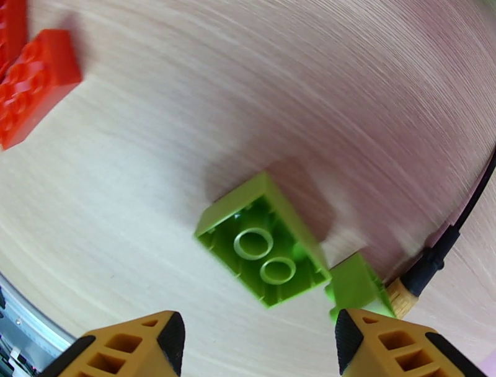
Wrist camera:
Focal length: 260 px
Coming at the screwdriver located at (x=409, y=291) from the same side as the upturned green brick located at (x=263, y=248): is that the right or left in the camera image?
left

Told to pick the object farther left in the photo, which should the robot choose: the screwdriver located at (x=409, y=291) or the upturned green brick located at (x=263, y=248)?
the upturned green brick

